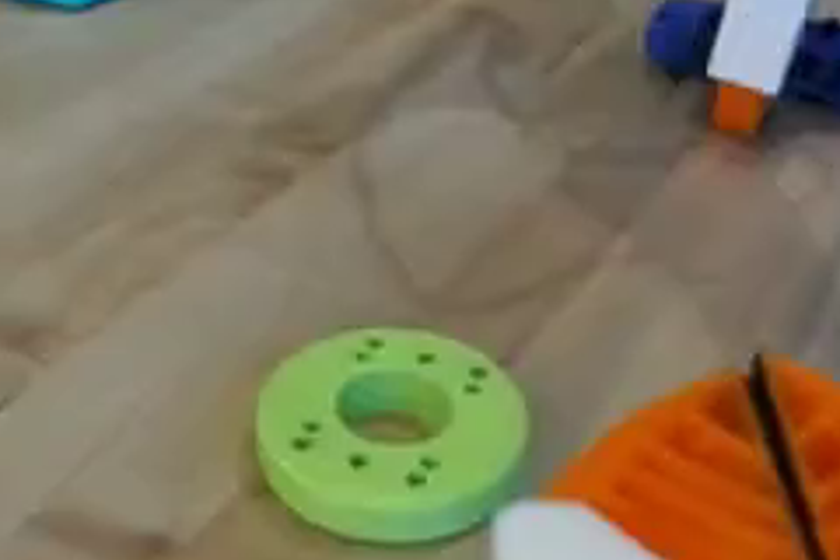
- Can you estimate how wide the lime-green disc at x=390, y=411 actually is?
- approx. 3.4 inches
